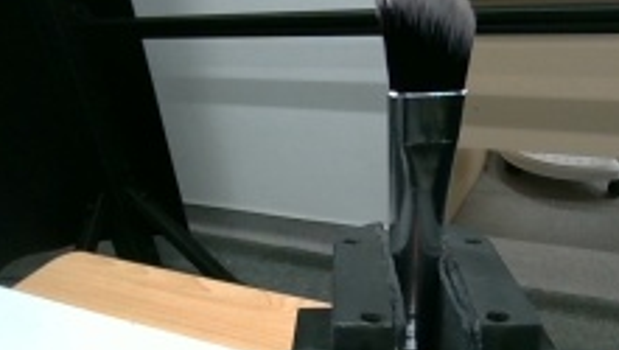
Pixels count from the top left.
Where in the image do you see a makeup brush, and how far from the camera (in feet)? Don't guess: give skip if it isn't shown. 421,113, 0.3 feet
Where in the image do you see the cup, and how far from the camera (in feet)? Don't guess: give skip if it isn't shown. skip
